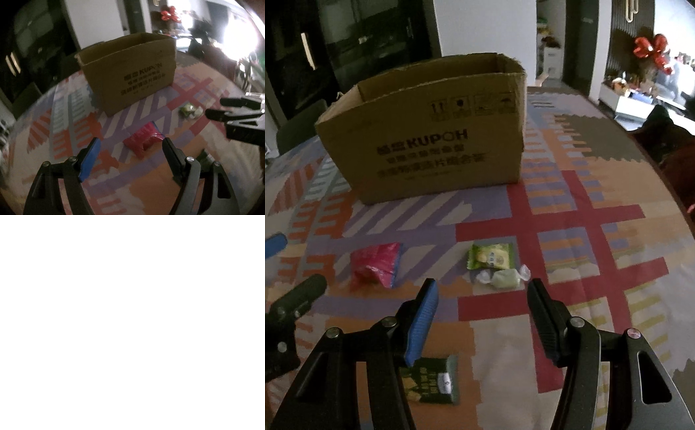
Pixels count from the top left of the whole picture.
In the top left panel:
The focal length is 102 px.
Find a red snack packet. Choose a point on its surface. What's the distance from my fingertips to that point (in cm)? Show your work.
Where the fingertips would meet: pixel (131, 139), depth ≈ 13.1 cm
Red snack packet: pixel (144, 140), depth ≈ 17.9 cm
Ahead = object depth - fingertip depth = 17.9 - 13.1 = 4.8 cm
Right of the fingertips ≈ 2.4 cm
Down from the fingertips ≈ 1.7 cm
Distance = √(ahead² + right² + down²) = √(4.8² + 2.4² + 1.7²) = 5.6 cm
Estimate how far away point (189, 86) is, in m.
0.287
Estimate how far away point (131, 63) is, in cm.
18.4
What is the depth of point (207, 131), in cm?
18.8
